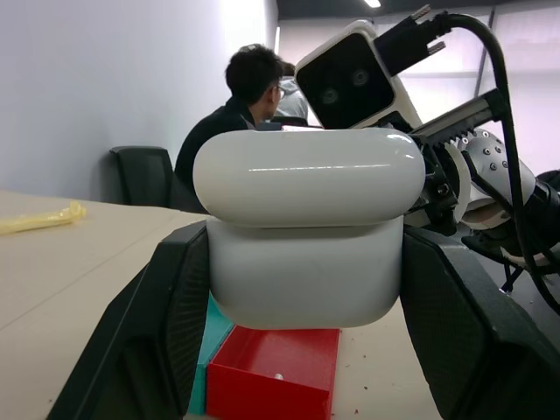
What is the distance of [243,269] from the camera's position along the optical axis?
0.087m

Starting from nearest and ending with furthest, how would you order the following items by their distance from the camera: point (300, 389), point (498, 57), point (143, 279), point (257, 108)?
point (143, 279) → point (498, 57) → point (300, 389) → point (257, 108)

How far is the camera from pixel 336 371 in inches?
11.97

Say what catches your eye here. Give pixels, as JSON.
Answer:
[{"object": "seated person", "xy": [233, 114]}]

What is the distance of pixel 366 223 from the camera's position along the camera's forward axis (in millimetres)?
83

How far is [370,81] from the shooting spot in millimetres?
171

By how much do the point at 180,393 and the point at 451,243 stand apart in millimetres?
66

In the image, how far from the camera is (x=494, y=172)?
23.7 cm

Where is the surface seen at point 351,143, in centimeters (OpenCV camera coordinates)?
(1.7, -1.6, 8.0)

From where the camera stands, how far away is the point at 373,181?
7.7cm

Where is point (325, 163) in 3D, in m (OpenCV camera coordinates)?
(0.010, -0.011, 0.078)

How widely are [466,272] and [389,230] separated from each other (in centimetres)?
2.2

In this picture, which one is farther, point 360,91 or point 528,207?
point 528,207

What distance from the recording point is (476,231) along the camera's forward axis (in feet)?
0.860

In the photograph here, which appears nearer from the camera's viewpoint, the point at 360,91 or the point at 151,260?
the point at 151,260

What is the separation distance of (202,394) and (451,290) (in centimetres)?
20.4

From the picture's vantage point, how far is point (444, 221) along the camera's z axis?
15.9cm

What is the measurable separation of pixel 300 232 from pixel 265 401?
169 mm
